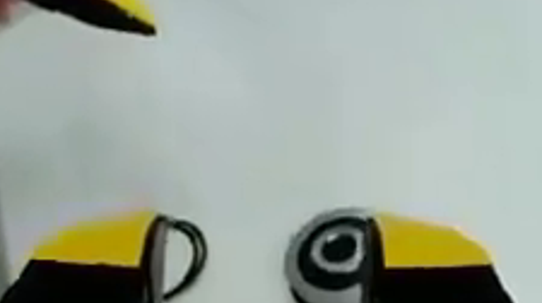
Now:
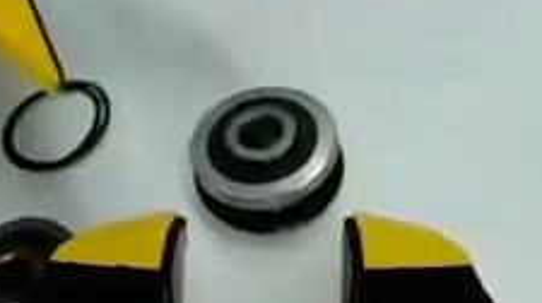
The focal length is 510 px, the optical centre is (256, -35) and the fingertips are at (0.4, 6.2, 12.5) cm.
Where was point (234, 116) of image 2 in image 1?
[317, 236]
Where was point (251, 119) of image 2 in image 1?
[331, 238]
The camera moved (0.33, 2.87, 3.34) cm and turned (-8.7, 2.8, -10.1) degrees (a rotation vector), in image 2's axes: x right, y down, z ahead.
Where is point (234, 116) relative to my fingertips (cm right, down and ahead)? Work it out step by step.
Same point in image 1: (317, 236)
Lens distortion: too large to triangulate
Depth ≈ 14.5 cm
Right of the camera = (x - centre x) * depth / focal length = (234 - 256) * 14.5 / 510 = -0.6 cm
Down from the camera = (y - centre y) * depth / focal length = (116 - (-35)) * 14.5 / 510 = 4.3 cm
From the fingertips = (right, down, depth) - fingertips = (-0.6, 4.3, 14.5) - (0.4, 6.2, 12.5) = (-1.0, -1.9, 2.0) cm
Between the fingers? no
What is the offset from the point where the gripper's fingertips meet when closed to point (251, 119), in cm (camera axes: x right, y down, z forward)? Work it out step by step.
Same point in image 1: (331, 238)
Lens distortion: too large to triangulate
Depth ≈ 14.1 cm
Right of the camera = (x - centre x) * depth / focal length = (251 - 256) * 14.1 / 510 = -0.1 cm
Down from the camera = (y - centre y) * depth / focal length = (119 - (-35)) * 14.1 / 510 = 4.3 cm
From the fingertips = (right, down, depth) - fingertips = (-0.1, 4.3, 14.1) - (0.4, 6.2, 12.5) = (-0.5, -1.9, 1.6) cm
Between the fingers? no
